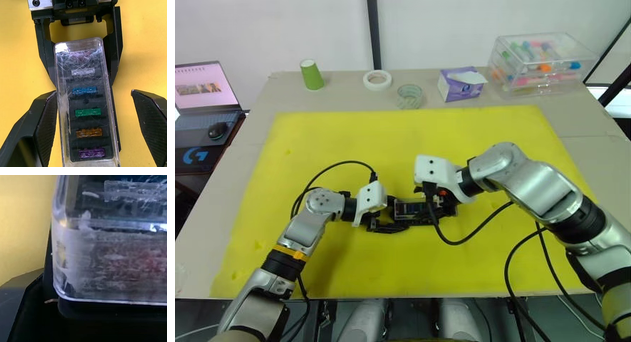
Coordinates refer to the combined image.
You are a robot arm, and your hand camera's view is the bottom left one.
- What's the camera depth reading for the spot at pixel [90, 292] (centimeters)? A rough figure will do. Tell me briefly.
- Close to 6 centimeters.
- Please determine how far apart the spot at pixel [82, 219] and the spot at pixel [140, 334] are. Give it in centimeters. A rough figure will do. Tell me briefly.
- roughly 3 centimeters
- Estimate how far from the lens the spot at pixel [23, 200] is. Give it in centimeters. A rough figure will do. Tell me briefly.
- It's roughly 12 centimeters from the lens.
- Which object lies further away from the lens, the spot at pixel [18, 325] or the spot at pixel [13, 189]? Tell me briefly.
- That would be the spot at pixel [13, 189].
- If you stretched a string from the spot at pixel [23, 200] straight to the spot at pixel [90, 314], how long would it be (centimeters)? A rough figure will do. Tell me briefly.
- They're about 7 centimeters apart.
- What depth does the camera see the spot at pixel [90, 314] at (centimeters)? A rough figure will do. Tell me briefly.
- 7 centimeters.
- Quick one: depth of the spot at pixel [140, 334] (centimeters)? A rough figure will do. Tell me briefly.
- That's 7 centimeters.
